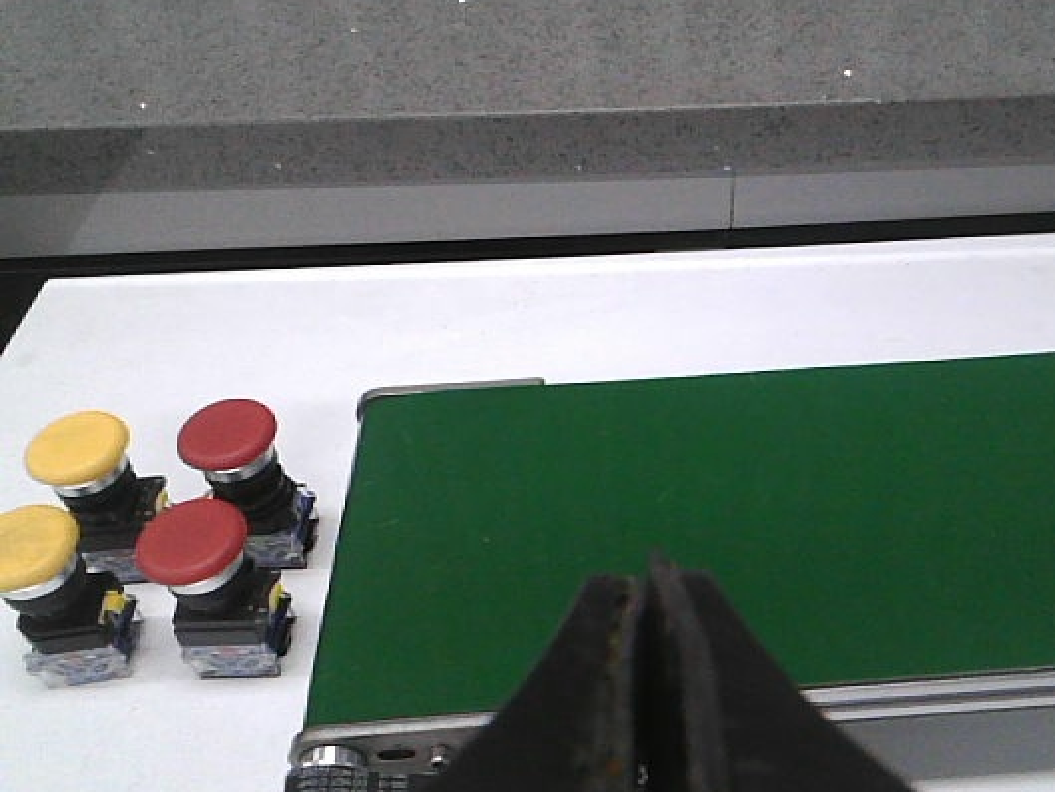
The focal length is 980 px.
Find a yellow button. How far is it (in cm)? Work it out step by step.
Pixel: (82, 445)
Edge pixels: (26, 448), (124, 448)
Span in the image = 124 − 26 = 98 px
Actual span ≈ 3.7 cm
Depth = focal length × actual span ÷ span in the image = 980 × 3.7 ÷ 98 = 37.0 cm
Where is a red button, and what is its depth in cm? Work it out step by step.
Pixel: (228, 435)
Edge pixels: (180, 434), (274, 434)
Span in the image = 274 − 180 = 94 px
Actual span ≈ 3.7 cm
Depth = focal length × actual span ÷ span in the image = 980 × 3.7 ÷ 94 = 38.6 cm
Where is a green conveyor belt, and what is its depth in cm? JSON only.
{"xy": [946, 517], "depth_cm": 36.3}
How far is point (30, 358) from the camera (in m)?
0.540
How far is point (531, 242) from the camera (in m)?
0.599
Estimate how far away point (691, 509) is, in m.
0.368
